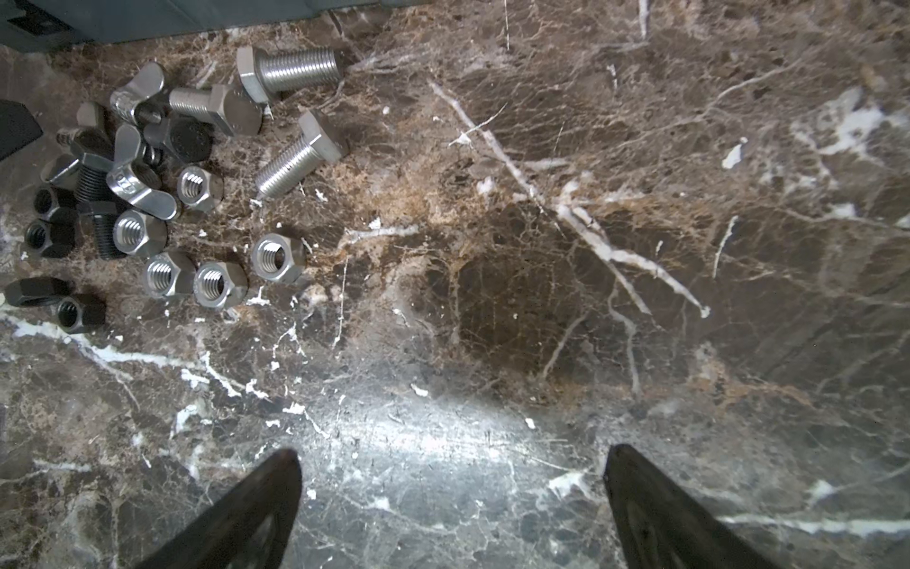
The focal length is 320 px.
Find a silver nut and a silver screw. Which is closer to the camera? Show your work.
Silver nut: pixel (219, 283), depth ≈ 19.0 cm
Silver screw: pixel (270, 74), depth ≈ 16.9 cm
Depths: 16.9 < 19.0
Closer: silver screw
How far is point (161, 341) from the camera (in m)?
0.20
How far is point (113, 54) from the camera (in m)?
0.21
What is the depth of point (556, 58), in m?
0.16
